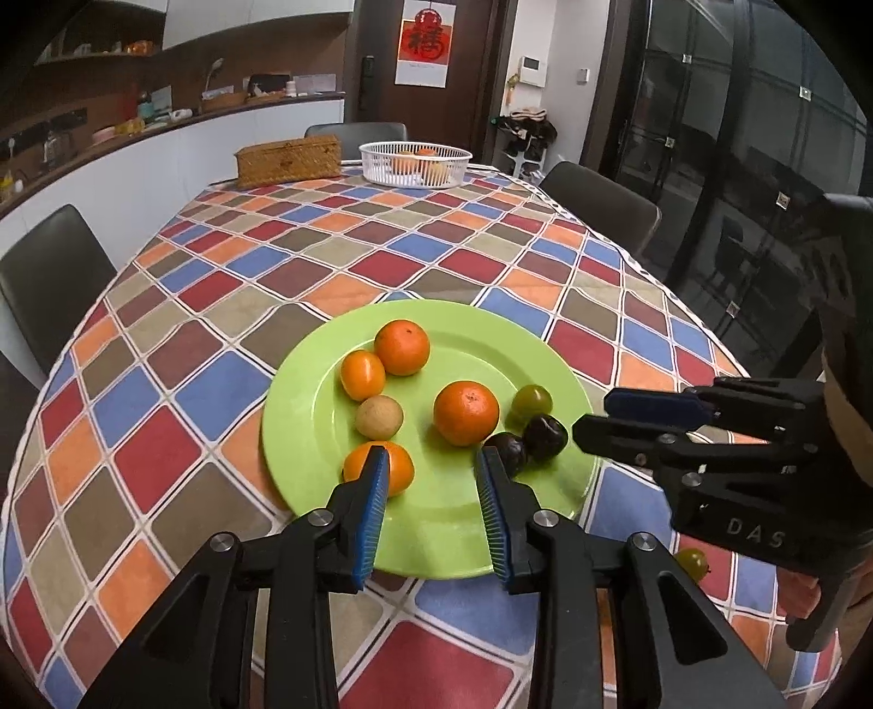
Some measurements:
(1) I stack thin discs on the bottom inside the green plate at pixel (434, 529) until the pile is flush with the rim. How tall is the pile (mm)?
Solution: 16 mm
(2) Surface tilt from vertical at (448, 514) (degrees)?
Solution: 66°
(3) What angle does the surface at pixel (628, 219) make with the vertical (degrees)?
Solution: 26°
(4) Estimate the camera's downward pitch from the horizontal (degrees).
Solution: 42°
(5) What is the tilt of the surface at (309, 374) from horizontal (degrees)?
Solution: 18°
